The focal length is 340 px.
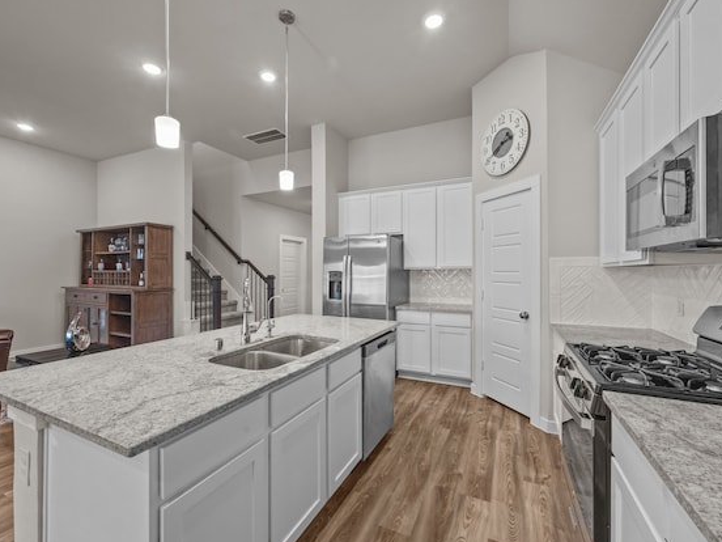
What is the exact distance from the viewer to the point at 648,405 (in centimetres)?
118

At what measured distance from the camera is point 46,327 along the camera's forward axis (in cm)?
542

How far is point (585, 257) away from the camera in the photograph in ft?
9.39

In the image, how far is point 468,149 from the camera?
14.7 feet

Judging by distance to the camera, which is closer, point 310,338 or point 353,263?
point 310,338

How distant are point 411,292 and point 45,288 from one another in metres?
5.89

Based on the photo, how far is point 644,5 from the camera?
7.28 ft

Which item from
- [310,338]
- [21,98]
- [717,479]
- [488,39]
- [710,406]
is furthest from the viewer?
[21,98]

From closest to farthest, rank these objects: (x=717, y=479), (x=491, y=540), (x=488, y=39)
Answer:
(x=717, y=479) → (x=491, y=540) → (x=488, y=39)

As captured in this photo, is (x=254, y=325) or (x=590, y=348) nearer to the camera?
(x=590, y=348)

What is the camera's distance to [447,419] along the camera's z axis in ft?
10.1

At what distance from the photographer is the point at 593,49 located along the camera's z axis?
2.75 m

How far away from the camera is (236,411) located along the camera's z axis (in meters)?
1.22

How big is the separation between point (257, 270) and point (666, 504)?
19.3 feet

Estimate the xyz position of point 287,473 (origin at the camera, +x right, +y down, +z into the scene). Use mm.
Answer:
(-330, 902, 1507)

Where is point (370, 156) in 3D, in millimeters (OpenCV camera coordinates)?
(139, -1674, 5025)

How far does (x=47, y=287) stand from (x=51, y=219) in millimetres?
1127

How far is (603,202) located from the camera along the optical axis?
2.63 meters

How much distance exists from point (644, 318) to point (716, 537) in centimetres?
258

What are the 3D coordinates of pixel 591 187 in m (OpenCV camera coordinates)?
(1.90, -0.68, 2.87)

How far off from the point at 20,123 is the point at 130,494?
5959 millimetres

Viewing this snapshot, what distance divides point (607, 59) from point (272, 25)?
8.83ft

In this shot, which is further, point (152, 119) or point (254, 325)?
point (152, 119)
